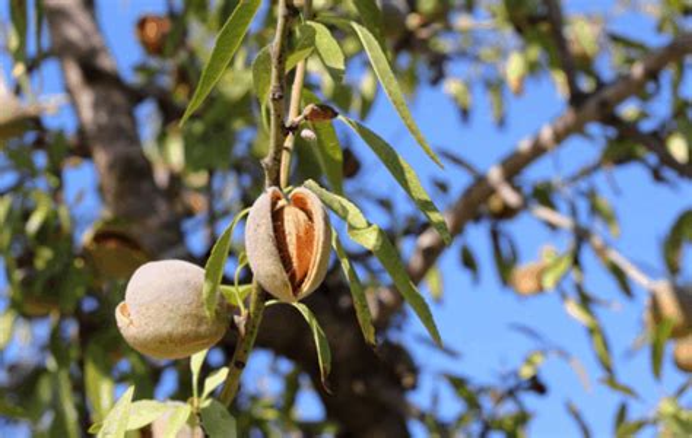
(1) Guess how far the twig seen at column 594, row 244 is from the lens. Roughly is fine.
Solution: approx. 1.04 m
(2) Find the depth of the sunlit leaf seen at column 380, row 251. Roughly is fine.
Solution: approx. 0.54 m
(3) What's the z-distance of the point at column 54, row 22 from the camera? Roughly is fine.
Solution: approx. 1.27 m
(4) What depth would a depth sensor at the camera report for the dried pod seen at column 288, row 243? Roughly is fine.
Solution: approx. 0.52 m
